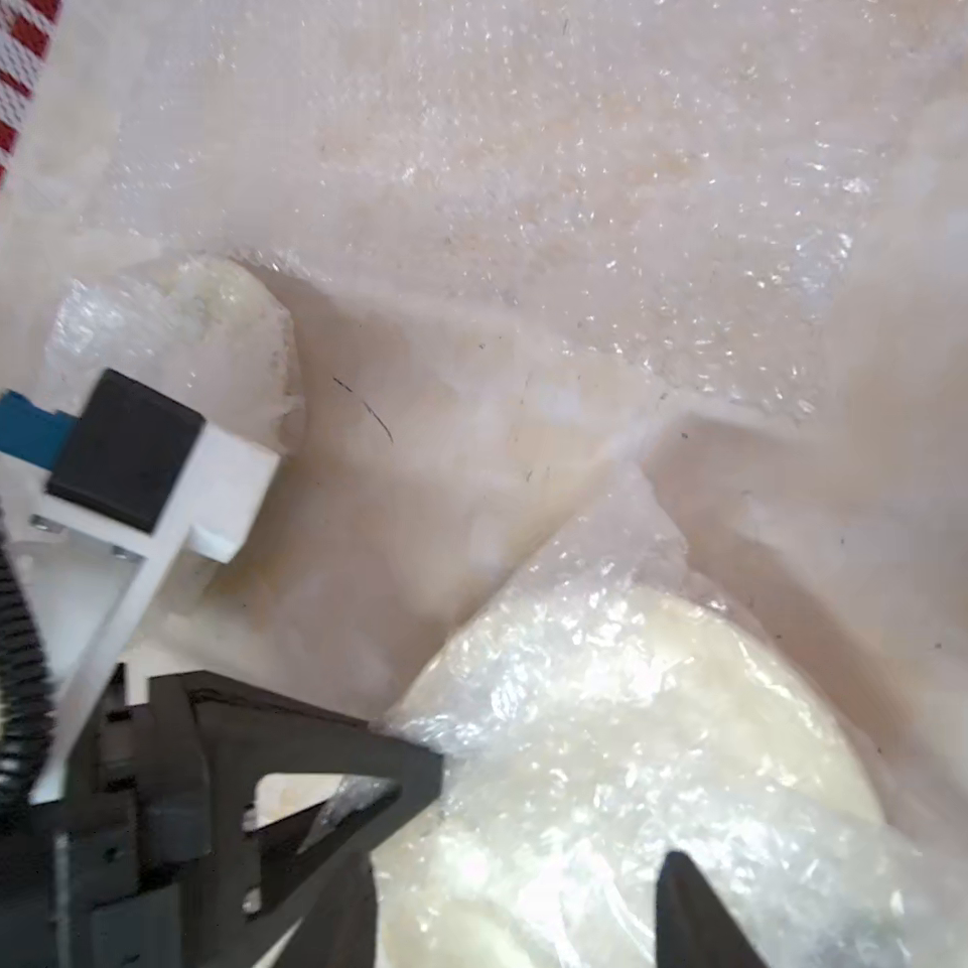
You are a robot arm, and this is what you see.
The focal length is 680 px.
The along-axis distance from the fingertips to the flat loose wrap sheet at 522,126 works out to 10.4 in.
Centering the claw on the flat loose wrap sheet at 522,126 means moving it 0.3 in right and 3.8 in up.
